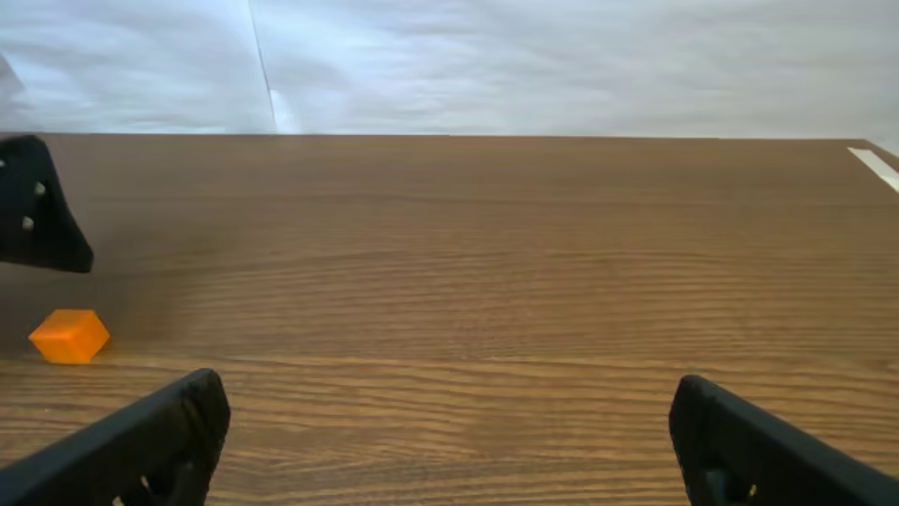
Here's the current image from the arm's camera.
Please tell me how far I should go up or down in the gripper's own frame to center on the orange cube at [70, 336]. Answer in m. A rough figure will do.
down 0.11 m
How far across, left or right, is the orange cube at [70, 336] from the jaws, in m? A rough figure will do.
left 0.25 m
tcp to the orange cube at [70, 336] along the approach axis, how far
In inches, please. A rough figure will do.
6 in
